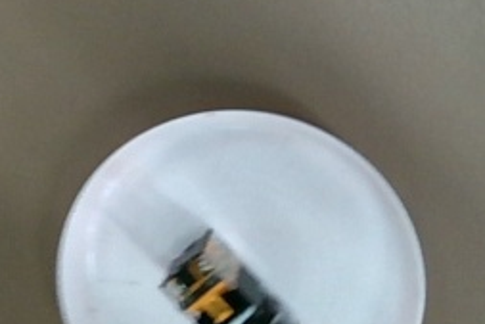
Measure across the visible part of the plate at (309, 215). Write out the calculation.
Real span ≈ 18.6 cm
Opposite edges: (58, 281), (424, 281)
Apparent span = 424 − 58 = 366 px
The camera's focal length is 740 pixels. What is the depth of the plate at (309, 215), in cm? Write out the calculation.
Depth = focal length × real span / apparent span = 740 × 18.6 / 366 = 37.6 cm
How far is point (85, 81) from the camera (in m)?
0.38
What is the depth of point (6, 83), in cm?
38.0
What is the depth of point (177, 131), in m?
0.36
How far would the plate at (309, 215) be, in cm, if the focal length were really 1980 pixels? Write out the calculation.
Depth = focal length × real span / apparent span = 1980 × 18.6 / 366 = 100.6 cm
